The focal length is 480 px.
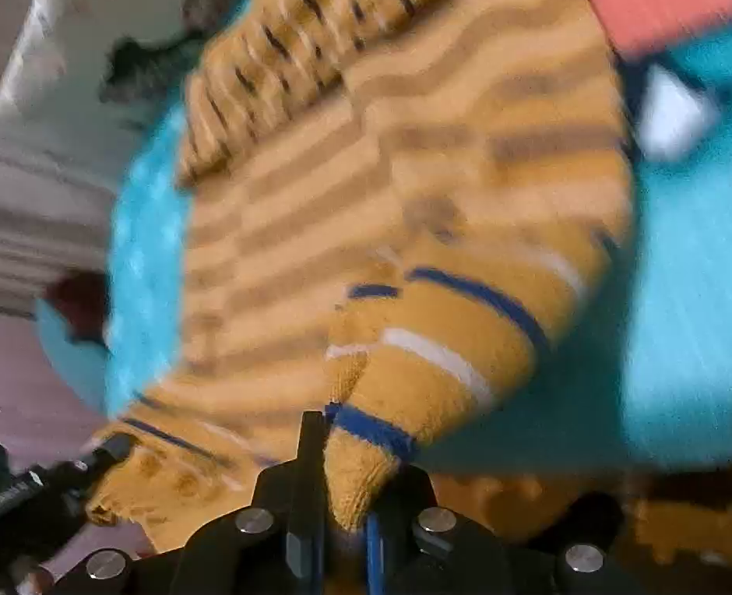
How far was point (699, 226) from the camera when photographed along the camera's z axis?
0.127m

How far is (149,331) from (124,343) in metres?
0.114

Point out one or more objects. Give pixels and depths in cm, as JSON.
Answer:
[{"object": "garment", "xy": [418, 169], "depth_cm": 20.5}]

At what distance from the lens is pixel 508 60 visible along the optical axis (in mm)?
185

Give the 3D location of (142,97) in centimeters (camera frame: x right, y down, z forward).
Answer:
(-33.0, -30.2, 62.1)

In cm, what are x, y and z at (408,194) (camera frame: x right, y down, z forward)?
(1.9, -4.5, 20.8)

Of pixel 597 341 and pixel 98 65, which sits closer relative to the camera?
pixel 597 341

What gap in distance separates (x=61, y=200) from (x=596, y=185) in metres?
1.079

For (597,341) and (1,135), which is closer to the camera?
(597,341)

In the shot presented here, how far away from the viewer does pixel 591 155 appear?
0.489 ft

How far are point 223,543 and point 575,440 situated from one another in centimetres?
13.1

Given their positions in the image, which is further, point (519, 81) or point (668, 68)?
point (519, 81)

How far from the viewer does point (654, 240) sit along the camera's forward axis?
0.139 meters

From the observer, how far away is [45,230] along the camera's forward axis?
1019mm

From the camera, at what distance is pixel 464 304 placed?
12.0 centimetres

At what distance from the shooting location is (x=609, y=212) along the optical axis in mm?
139

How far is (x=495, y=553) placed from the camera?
0.070 m
